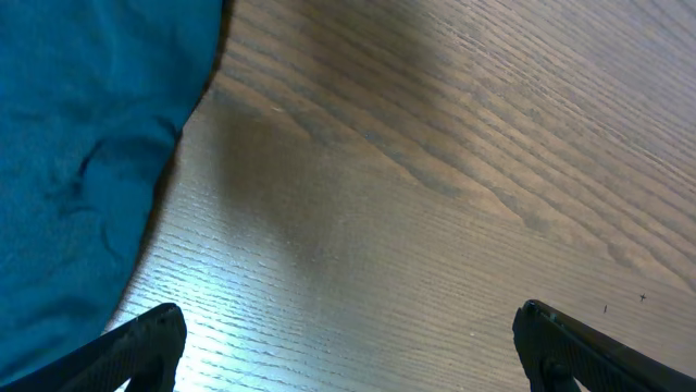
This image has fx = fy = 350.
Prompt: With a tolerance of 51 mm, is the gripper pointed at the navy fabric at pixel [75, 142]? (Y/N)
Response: N.

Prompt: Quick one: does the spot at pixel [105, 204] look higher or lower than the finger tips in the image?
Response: The spot at pixel [105, 204] is higher in the image.

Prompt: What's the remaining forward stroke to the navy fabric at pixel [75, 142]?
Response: 7.7 cm or so.

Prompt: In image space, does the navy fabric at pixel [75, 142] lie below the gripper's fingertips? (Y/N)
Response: N.

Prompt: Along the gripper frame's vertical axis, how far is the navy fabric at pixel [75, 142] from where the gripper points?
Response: Move 2.6 cm up.

